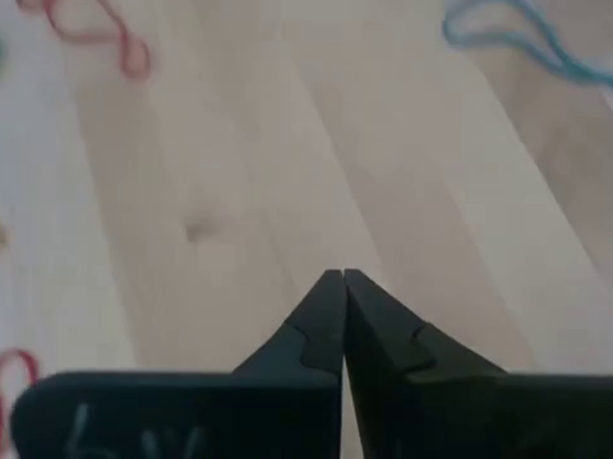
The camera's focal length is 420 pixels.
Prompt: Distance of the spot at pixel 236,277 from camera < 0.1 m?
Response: Nope

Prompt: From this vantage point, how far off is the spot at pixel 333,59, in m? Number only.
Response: 0.247

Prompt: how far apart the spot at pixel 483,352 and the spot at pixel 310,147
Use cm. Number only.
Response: 13.9

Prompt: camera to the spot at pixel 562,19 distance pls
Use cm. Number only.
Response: 23.4

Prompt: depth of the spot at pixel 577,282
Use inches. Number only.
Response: 7.9

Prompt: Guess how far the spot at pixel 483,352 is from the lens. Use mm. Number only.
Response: 198

